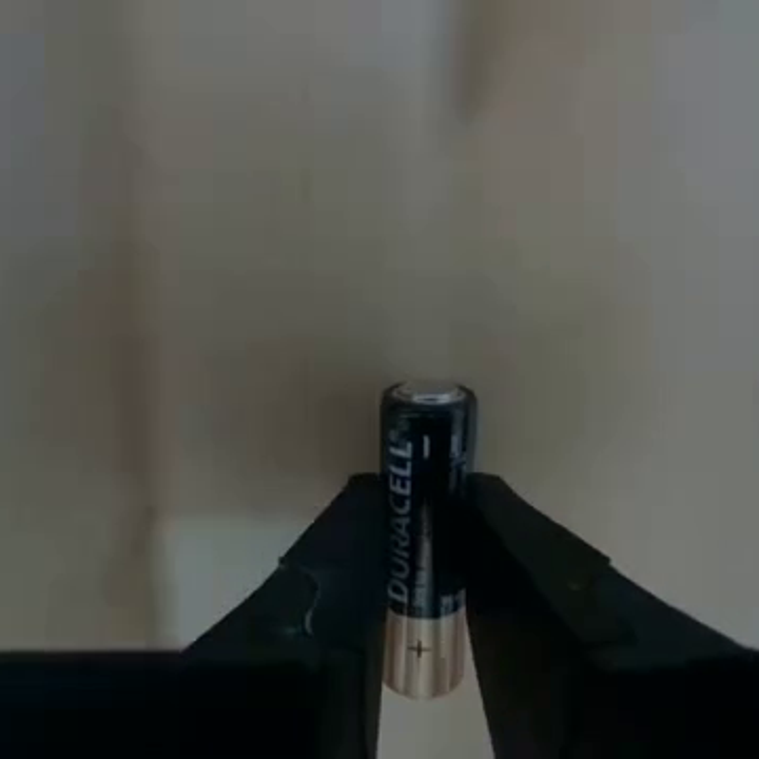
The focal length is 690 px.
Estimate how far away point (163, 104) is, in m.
0.094
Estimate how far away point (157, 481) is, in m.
0.111
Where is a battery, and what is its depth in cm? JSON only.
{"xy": [429, 410], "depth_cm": 9.5}
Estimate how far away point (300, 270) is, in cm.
10.2
